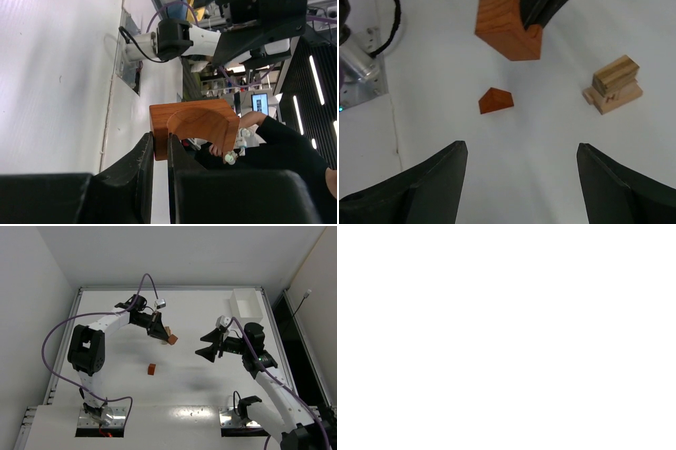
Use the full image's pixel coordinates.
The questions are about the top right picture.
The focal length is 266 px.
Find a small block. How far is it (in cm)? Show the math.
Location: (496, 101)
Edges: (478, 103), (511, 94)
Apparent size = √((511 - 478)² + (103 - 94)²) = 34 px
Physical size ≈ 5.7 cm
Depth = focal length · physical size / apparent size = 266 · 5.7 / 34 = 44.6 cm
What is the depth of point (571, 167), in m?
0.38
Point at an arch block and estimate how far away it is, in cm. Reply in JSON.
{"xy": [507, 26], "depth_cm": 18.3}
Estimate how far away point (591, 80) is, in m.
0.45
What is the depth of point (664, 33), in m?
0.49
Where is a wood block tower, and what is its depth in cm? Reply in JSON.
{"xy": [614, 84], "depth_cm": 36.6}
